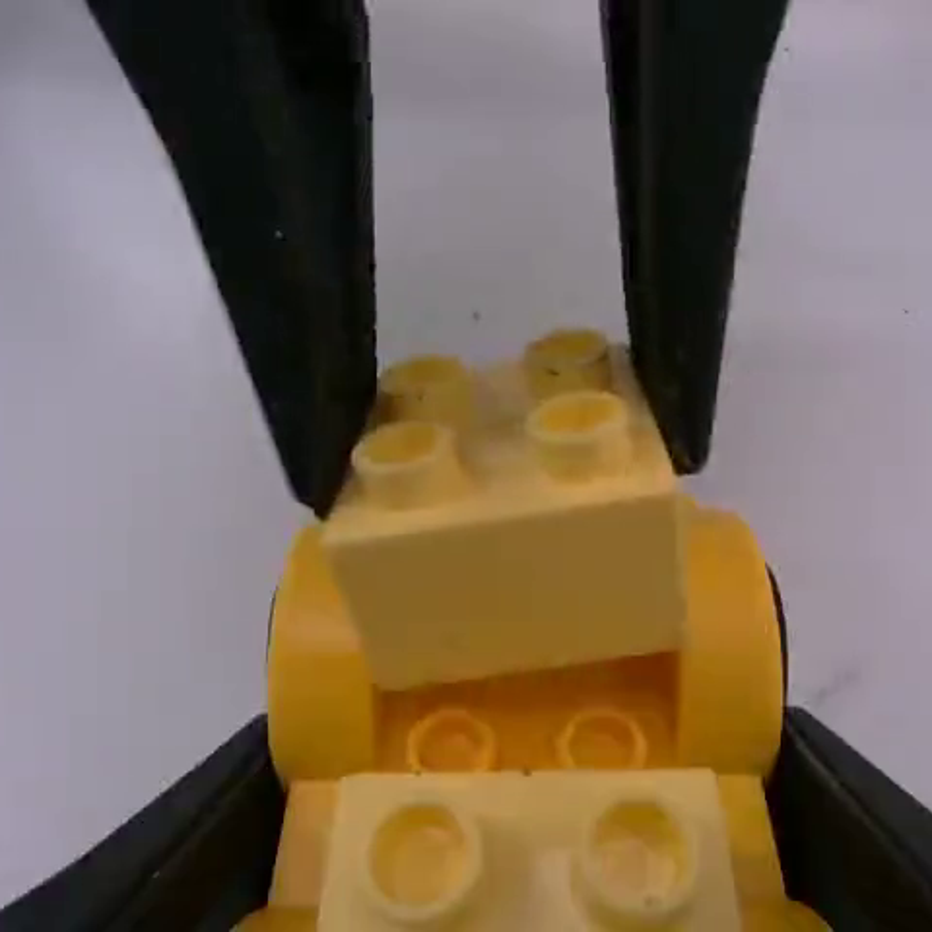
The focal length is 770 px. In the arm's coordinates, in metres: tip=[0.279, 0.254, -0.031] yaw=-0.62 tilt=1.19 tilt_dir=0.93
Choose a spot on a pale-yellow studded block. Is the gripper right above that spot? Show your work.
Pale-yellow studded block: pixel (509, 591)
Where the gripper would land: (539, 754)
Gap right in the picture ≈ -0.003 m
Gap up in the picture ≈ 0.001 m
Picture right, in the arm's axes = (cos(yaw), sin(yaw)) = (cos(-0.62), sin(-0.62)) = (0.814, -0.581)
Picture up, in the arm's axes = (-sin(yaw), cos(yaw)) = (0.581, 0.814)
Move = gap right × picture right + gap up × picture up = -0.003 × (0.814, -0.581) + 0.001 × (0.581, 0.814) = (-0.002, 0.003) m
New position = tip + move = (0.279, 0.254) + (-0.002, 0.003) = (0.277, 0.257) m
Length of the move = √((-0.002)² + 0.003²) = 0.004 m
Lined up (within 0.02 m)? 0.004 < 0.02, so yes
